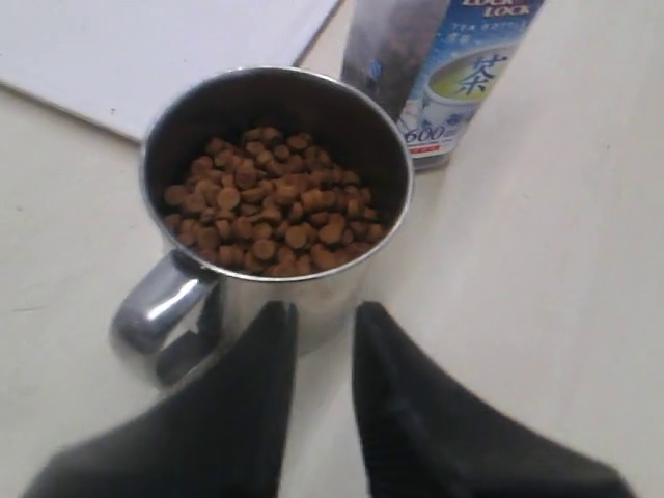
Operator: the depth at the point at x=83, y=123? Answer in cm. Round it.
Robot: 26
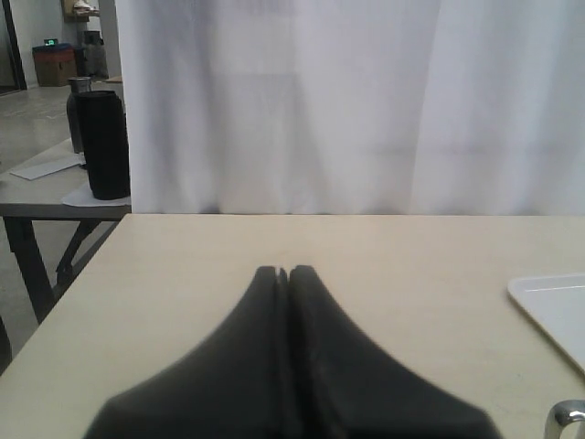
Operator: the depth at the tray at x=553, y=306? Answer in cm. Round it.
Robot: 50
